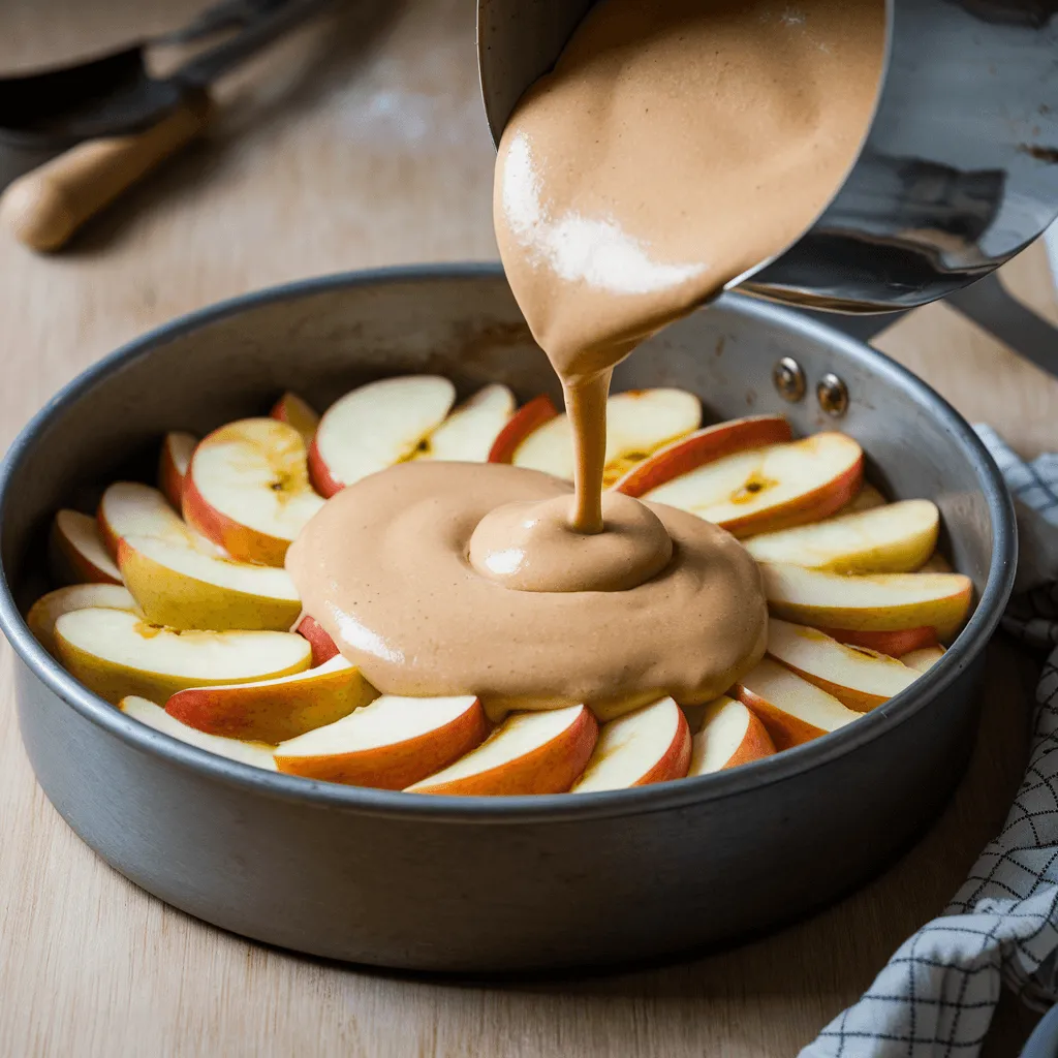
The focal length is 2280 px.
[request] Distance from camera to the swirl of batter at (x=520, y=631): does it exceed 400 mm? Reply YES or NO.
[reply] YES
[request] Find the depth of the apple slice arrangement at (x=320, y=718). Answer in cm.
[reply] 56.1 cm
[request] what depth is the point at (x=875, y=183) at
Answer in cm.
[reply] 46.8 cm
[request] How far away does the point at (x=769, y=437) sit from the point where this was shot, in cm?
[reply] 66.1 cm
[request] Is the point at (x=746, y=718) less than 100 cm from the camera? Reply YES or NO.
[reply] YES
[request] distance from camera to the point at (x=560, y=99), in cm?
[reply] 53.0 cm
